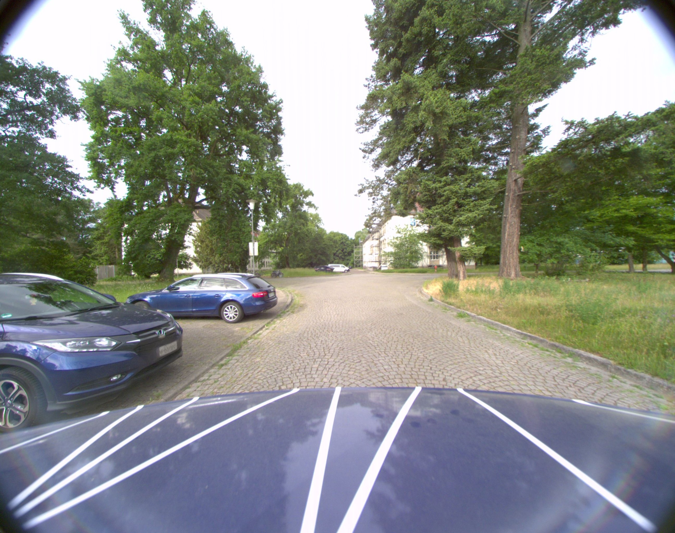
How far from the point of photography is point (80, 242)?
66236 millimetres

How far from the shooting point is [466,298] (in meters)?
8.94

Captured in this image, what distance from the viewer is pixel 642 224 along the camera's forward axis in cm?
1779

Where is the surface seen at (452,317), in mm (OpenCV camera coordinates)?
(3853, 1632, 8008)

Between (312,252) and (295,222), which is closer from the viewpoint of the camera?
(295,222)

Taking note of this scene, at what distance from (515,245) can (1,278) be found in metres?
35.7

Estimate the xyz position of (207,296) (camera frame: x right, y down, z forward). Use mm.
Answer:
(-3856, 806, 6962)

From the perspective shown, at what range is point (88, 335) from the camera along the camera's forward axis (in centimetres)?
282

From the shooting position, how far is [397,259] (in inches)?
1927

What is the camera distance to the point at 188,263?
42532 millimetres

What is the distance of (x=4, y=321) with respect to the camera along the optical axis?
11.3 ft

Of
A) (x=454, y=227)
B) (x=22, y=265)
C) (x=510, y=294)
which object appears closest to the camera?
(x=510, y=294)

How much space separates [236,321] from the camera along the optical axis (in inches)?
268

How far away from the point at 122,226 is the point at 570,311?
32.8 m

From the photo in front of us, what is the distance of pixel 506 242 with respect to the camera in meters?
13.7

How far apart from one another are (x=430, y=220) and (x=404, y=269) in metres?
26.5

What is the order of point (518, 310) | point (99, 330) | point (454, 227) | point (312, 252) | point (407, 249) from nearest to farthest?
point (99, 330)
point (518, 310)
point (454, 227)
point (407, 249)
point (312, 252)

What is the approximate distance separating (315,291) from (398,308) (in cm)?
782

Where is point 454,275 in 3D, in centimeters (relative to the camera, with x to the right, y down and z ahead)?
(792, 46, 1627)

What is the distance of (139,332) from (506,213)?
54.8 feet

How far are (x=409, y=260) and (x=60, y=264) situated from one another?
42886 millimetres

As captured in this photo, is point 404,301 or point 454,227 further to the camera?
point 454,227

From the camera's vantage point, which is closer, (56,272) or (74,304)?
(74,304)
